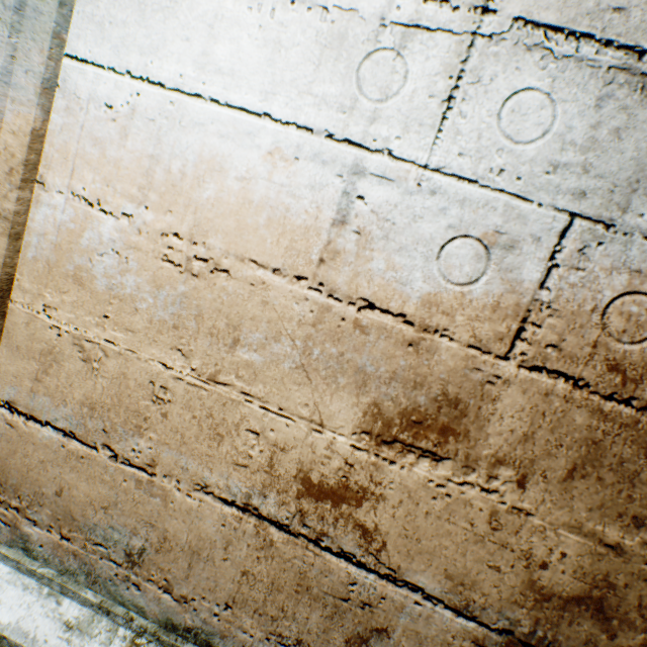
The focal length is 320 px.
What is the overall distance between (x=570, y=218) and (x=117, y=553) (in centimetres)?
147

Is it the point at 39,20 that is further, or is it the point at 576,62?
the point at 39,20

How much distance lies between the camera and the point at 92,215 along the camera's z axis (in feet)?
2.85

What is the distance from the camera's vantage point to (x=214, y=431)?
87cm

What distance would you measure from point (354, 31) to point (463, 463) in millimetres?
1029

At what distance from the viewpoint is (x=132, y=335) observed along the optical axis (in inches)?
34.7

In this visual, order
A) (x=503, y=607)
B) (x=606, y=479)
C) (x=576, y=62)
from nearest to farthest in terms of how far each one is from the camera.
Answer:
(x=576, y=62) → (x=606, y=479) → (x=503, y=607)

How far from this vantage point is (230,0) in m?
0.76

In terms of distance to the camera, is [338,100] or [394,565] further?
[394,565]

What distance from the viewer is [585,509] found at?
743 mm

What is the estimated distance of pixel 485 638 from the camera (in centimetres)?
81

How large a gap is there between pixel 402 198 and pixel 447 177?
11 centimetres

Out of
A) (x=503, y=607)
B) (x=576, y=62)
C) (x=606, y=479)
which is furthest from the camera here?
(x=503, y=607)

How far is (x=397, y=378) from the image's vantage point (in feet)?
2.57

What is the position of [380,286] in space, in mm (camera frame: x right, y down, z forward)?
(136, -88, 770)

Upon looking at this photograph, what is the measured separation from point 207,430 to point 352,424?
391 millimetres

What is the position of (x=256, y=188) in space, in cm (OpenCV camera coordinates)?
(-16, -33, 79)

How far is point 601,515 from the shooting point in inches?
29.1

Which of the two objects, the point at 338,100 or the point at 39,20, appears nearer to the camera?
the point at 338,100

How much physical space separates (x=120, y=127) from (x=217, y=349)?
623 mm

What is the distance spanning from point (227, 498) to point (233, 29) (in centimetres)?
118

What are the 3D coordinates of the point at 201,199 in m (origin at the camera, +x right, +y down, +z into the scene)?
(-0.31, -0.31, 0.82)

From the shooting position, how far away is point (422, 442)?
0.79 m
